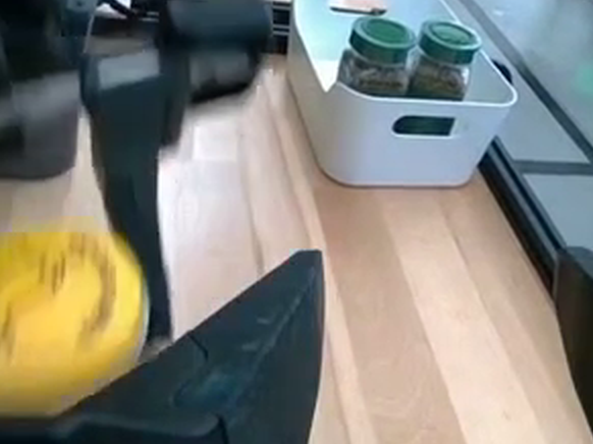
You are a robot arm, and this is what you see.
**Question:** In the real world, how wide is the green-lidded jar at [382, 41]? In inches, please.
**Answer:** 1.6 inches

**Question:** Which lies at a shorter distance from the camera: the yellow-lidded jar at [37, 310] or the green-lidded jar at [382, 41]?
**Answer:** the yellow-lidded jar

